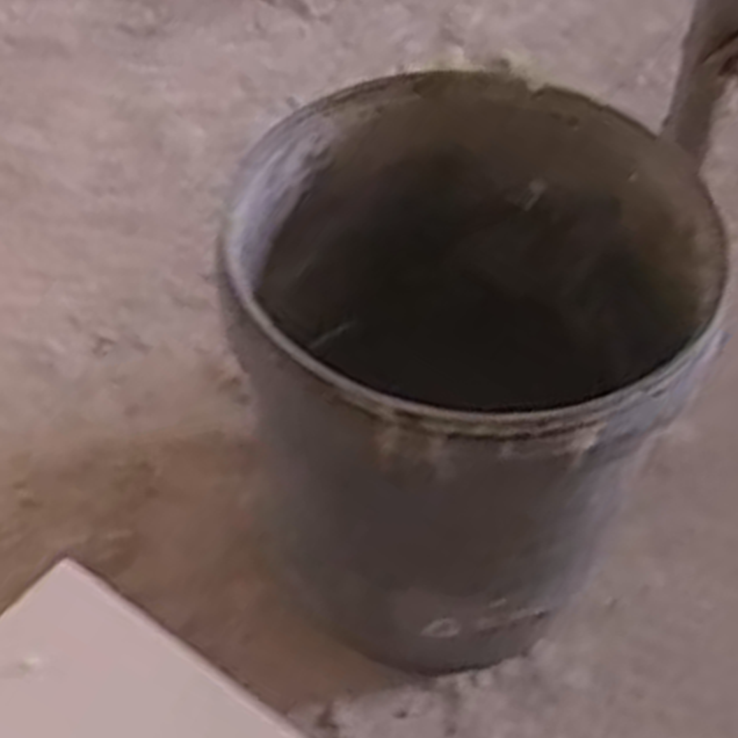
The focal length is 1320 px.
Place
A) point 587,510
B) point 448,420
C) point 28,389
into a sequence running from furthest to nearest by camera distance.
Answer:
point 28,389 → point 587,510 → point 448,420

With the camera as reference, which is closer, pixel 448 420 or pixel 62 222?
pixel 448 420

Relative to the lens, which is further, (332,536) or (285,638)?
(285,638)

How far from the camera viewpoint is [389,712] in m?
0.959

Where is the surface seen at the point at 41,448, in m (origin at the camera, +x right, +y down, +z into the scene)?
(-0.272, 0.066, 1.086)

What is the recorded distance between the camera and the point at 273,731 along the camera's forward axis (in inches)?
22.41

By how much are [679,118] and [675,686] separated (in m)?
0.441

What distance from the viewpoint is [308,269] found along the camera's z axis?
0.969 metres

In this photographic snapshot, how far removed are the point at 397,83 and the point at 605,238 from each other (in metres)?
0.195

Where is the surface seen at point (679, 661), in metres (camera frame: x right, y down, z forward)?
(0.239, 0.226, 1.020)

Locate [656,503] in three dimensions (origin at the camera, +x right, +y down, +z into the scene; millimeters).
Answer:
(243, 114, 1124)

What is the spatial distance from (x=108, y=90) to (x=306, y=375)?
2.672 ft

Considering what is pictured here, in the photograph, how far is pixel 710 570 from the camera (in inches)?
42.49

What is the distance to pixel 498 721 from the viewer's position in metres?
0.971

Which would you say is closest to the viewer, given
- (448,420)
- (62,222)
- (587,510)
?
(448,420)

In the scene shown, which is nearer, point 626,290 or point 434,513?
point 434,513

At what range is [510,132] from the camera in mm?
962

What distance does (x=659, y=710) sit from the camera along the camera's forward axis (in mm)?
990

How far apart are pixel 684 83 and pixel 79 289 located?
0.570 meters

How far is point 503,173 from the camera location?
987 millimetres

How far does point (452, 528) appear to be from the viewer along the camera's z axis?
2.598 ft

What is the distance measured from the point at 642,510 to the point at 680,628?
0.383ft
